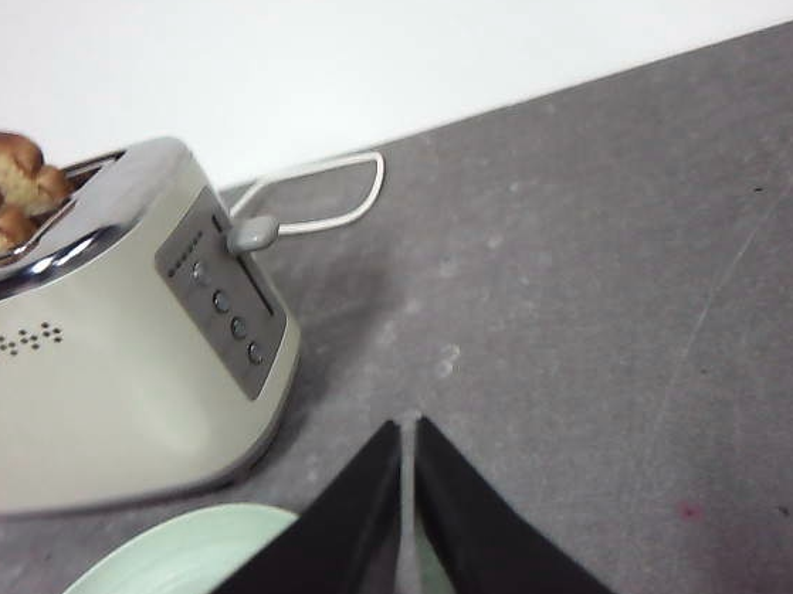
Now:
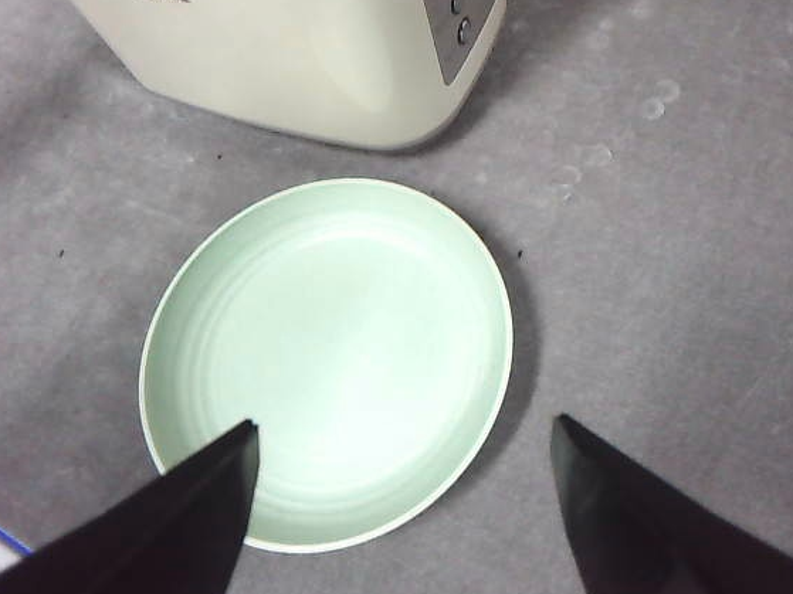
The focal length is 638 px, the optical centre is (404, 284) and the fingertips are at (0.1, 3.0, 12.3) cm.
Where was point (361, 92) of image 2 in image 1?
[175, 436]
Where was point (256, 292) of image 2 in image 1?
out of view
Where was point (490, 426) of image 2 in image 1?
out of view
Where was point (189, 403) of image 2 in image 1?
out of view
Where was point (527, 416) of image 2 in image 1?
out of view
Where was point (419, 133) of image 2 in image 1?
[239, 452]
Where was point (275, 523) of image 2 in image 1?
out of view
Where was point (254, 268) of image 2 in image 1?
out of view
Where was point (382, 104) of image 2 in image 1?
[199, 440]
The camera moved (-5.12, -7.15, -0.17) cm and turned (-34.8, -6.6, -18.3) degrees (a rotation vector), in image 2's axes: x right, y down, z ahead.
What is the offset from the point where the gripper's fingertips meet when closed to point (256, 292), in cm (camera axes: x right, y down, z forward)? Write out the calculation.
Same point in image 1: out of view, so can't triangulate
Depth by eye ≈ 37.0 cm
Right of the camera = (x − centre x) × depth / focal length = (256 − 404) × 37.0 / 638 = -8.6 cm
Down from the camera = (y − centre y) × depth / focal length = (292 − 284) × 37.0 / 638 = 0.5 cm
From the fingertips = (right, down, depth) − fingertips = (-8.6, 0.5, 37.0) − (0.1, 3.0, 12.3) = (-8.7, -2.5, 24.7) cm
If I closed now, would that point be between the fingertips? no
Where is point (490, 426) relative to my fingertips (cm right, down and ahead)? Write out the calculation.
Same point in image 1: out of view, so can't triangulate
Depth by eye ≈ 28.9 cm
Right of the camera = (x − centre x) × depth / focal length = (490 − 404) × 28.9 / 638 = 3.9 cm
Down from the camera = (y − centre y) × depth / focal length = (426 − 284) × 28.9 / 638 = 6.4 cm
From the fingertips = (right, down, depth) − fingertips = (3.9, 6.4, 28.9) − (0.1, 3.0, 12.3) = (3.8, 3.4, 16.6) cm
If I closed now, would that point be between the fingertips? no
